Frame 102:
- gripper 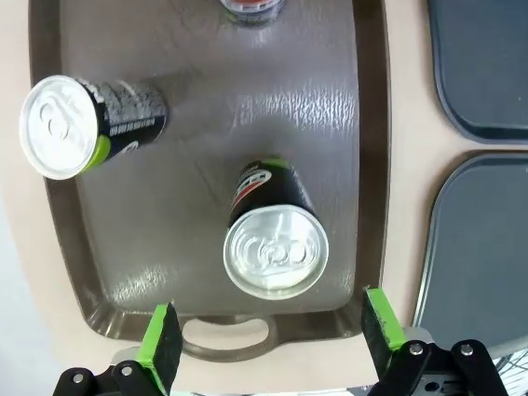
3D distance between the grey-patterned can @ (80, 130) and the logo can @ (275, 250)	0.110 m.
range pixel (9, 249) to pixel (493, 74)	0.526 m.
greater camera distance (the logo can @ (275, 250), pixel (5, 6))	Pixel (5, 6).
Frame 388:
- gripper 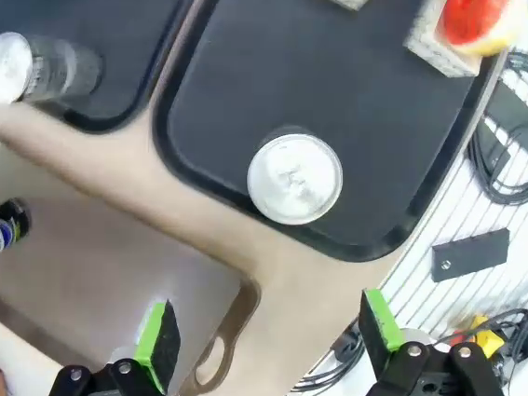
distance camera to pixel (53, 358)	0.374 m.
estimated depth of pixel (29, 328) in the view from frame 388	0.380 m.
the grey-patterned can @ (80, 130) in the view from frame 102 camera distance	0.145 m.
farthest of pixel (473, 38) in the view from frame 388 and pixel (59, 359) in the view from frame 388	Pixel (59, 359) in the view from frame 388.
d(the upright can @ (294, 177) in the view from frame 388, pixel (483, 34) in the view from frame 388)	0.174 m.
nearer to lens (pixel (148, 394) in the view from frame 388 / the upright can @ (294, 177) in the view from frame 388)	Pixel (148, 394) in the view from frame 388.
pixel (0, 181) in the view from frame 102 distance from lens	0.277 m.
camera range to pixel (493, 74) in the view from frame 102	0.241 m.
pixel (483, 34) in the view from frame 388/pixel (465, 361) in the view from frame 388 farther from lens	Pixel (483, 34) in the view from frame 388.
